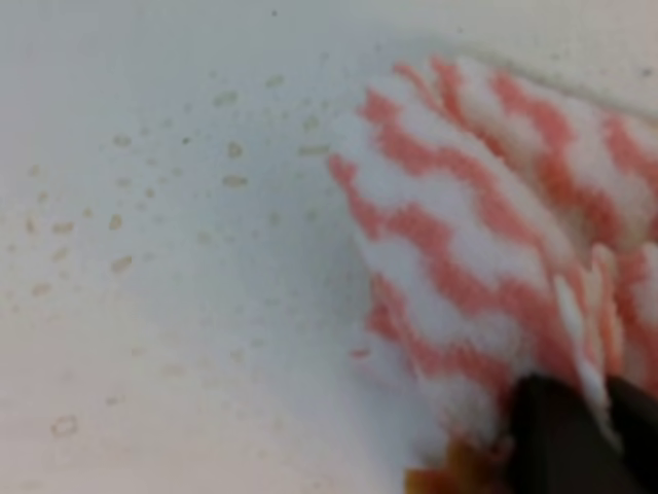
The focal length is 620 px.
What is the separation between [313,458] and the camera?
0.153 meters

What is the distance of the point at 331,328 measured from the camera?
154 millimetres

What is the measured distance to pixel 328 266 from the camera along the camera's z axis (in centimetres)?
15.6

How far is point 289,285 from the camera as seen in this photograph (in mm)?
156

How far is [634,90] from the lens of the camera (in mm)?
157
